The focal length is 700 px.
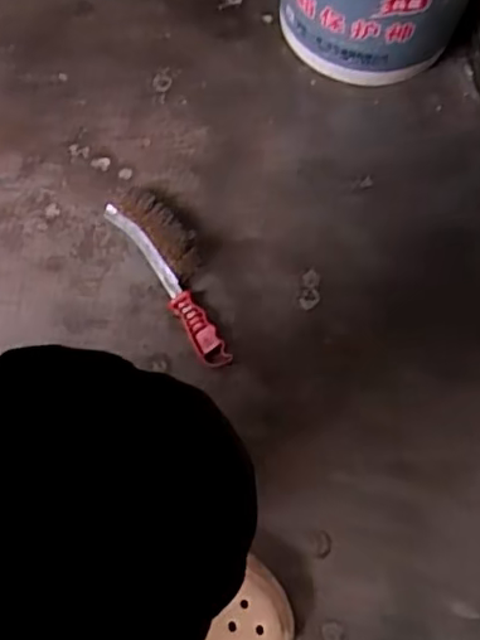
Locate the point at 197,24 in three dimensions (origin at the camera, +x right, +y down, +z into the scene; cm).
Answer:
(-5.8, -40.2, 91.7)

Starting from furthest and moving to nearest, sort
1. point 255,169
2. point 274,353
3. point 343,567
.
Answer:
point 255,169
point 274,353
point 343,567

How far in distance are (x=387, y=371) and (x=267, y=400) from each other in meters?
0.131

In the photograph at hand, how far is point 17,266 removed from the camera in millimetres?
771

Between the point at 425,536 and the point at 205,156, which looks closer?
the point at 425,536

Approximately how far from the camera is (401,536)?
0.697 meters

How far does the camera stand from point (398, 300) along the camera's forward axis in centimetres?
78.0

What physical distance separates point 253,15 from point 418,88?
242 mm

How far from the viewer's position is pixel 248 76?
2.880ft

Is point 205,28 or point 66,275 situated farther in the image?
point 205,28

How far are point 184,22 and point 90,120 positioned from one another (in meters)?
0.205

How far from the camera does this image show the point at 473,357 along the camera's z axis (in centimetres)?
75.4

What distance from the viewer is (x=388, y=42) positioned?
798 mm

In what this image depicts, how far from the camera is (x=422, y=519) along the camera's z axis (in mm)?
703

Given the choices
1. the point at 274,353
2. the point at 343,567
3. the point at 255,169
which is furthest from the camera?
the point at 255,169

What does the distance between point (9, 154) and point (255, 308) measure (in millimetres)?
352

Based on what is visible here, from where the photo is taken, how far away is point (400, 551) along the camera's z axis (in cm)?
69.2

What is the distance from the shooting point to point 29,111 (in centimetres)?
86.2

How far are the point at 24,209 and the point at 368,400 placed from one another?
0.439 metres

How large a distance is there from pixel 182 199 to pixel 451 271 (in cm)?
31.5

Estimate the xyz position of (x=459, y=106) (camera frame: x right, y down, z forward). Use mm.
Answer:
(278, -270, 867)

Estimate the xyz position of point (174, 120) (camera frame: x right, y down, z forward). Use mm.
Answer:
(-81, -248, 847)
